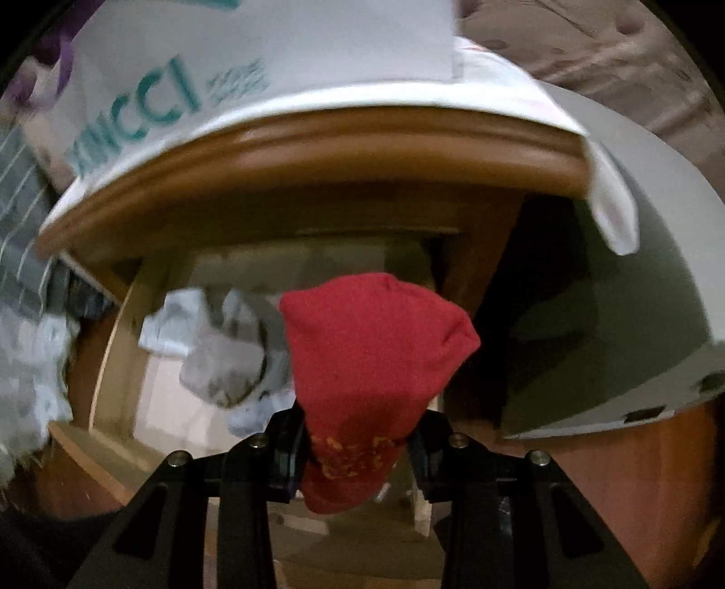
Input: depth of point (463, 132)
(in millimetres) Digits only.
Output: 73
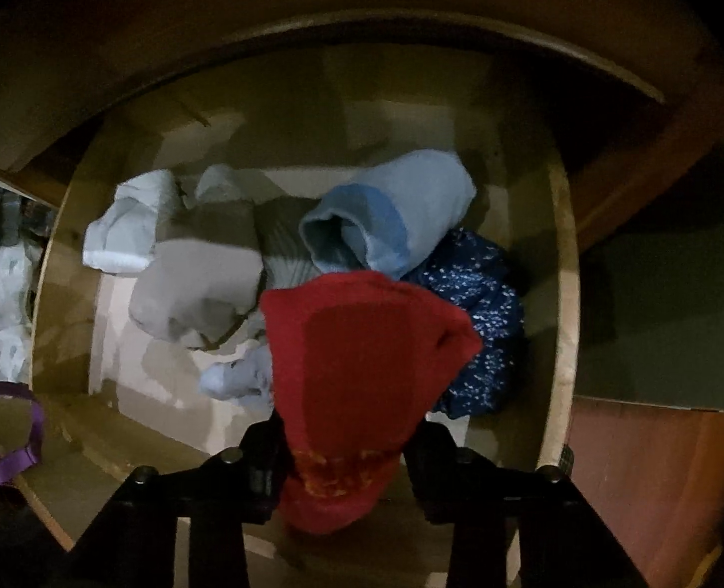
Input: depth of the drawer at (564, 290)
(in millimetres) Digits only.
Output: 103
